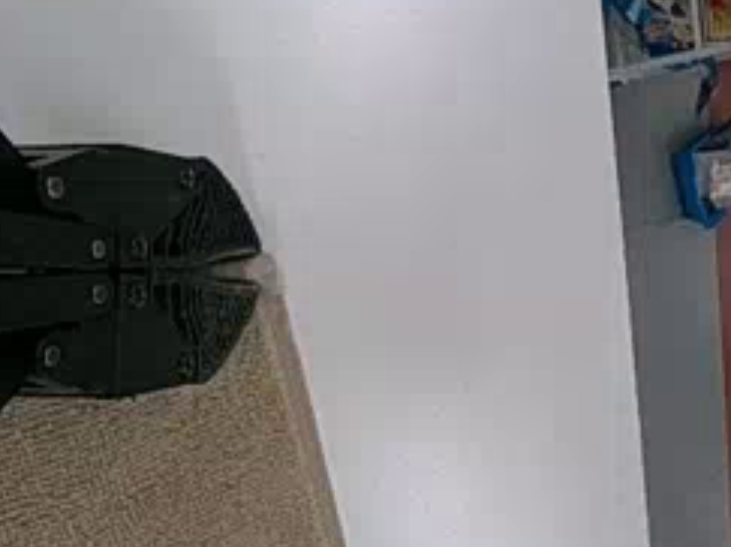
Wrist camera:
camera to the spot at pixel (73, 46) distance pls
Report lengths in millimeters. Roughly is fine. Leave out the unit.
205
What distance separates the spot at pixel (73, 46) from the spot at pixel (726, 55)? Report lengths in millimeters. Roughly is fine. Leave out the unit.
1260
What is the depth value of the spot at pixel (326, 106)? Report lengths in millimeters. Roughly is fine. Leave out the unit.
243
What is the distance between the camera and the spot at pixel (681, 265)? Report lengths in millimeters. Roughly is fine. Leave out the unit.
1726
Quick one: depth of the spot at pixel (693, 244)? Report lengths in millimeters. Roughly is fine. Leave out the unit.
1752
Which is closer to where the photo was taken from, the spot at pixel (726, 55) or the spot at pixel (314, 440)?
spot at pixel (314, 440)
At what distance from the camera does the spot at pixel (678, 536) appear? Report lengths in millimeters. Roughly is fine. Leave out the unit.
1793
